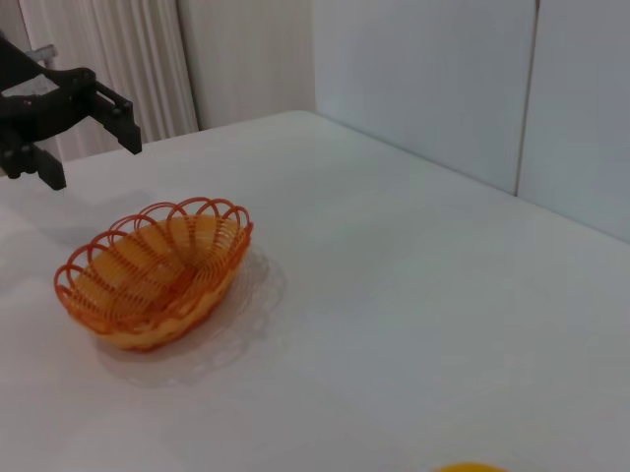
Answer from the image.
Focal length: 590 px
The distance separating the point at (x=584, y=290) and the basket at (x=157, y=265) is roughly 337 mm.
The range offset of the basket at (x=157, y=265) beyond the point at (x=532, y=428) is 159 mm.
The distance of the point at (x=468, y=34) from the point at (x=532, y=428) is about 405 mm.
